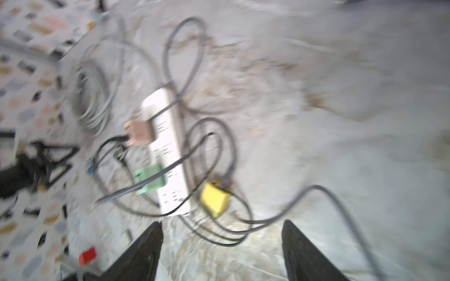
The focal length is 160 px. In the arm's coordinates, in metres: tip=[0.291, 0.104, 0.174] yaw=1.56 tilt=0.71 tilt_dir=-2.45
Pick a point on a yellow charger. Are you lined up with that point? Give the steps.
Yellow charger: at (214, 197)
Where the gripper would land if lowered vertically: (275, 182)
Error right in the picture ≈ -0.087 m
Error up in the picture ≈ -0.026 m
Picture right, in the arm's axes = (cos(yaw), sin(yaw)) = (cos(1.56), sin(1.56)) = (0.011, 1.000)
Picture up, in the arm's axes = (-sin(yaw), cos(yaw)) = (-1.000, 0.011)
Move = error right × picture right + error up × picture up = -0.087 × (0.011, 1.000) + (-0.026) × (-1.000, 0.011) = (0.025, -0.087) m
New position = tip + move = (0.291, 0.104) + (0.025, -0.087) = (0.316, 0.017) m
Distance to move = √(0.025² + (-0.087)²) = 0.091 m
Lined up (within 0.02 m)? 0.091 ≥ 0.02, so no
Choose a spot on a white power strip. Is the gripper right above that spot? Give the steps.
White power strip: at (164, 148)
Where the gripper would land if lowered vertically: (275, 182)
Error right in the picture ≈ -0.199 m
Error up in the picture ≈ 0.045 m
Picture right, in the arm's axes = (cos(yaw), sin(yaw)) = (cos(1.56), sin(1.56)) = (0.011, 1.000)
Picture up, in the arm's axes = (-sin(yaw), cos(yaw)) = (-1.000, 0.011)
Move = error right × picture right + error up × picture up = -0.199 × (0.011, 1.000) + 0.045 × (-1.000, 0.011) = (-0.047, -0.199) m
New position = tip + move = (0.291, 0.104) + (-0.047, -0.199) = (0.244, -0.095) m
Distance to move = √((-0.047)² + (-0.199)²) = 0.204 m
Lined up (within 0.02 m)? 0.204 ≥ 0.02, so no
